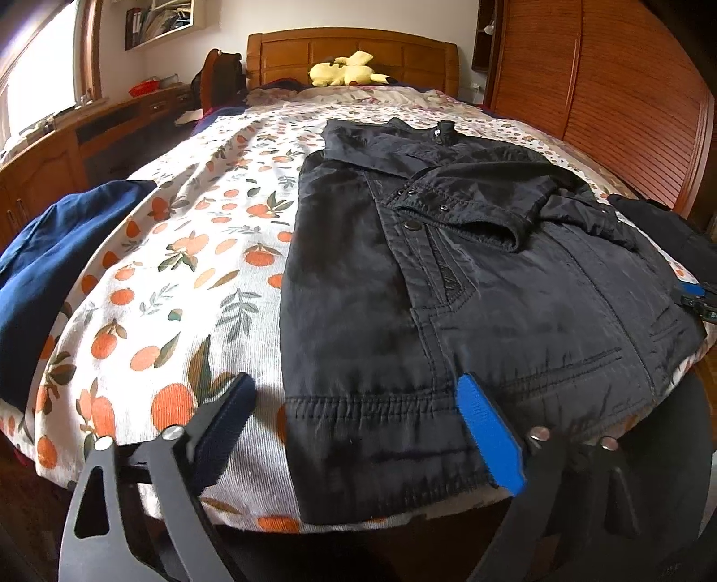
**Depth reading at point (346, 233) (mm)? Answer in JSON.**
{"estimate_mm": 215}

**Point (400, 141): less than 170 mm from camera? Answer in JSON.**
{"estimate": false}

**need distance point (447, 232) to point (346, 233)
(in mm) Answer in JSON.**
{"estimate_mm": 91}

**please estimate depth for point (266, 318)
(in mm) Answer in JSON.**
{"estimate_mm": 140}

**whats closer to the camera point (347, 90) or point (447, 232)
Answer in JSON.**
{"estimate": "point (447, 232)"}

